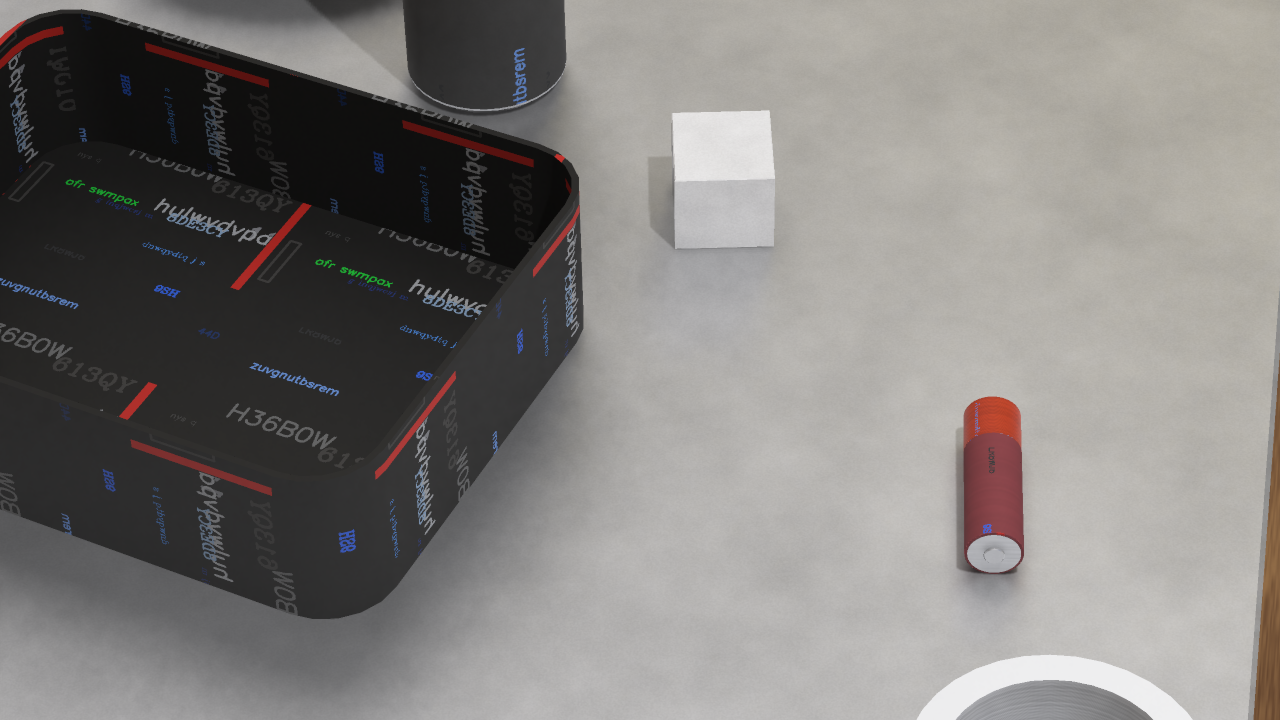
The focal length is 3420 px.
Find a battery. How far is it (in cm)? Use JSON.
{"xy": [993, 485], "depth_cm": 121.0}
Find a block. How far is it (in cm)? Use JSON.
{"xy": [723, 179], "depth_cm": 131.5}
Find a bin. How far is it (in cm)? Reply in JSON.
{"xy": [261, 309], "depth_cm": 131.2}
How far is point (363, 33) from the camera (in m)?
1.445
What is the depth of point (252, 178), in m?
1.363
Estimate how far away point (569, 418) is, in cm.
126.9
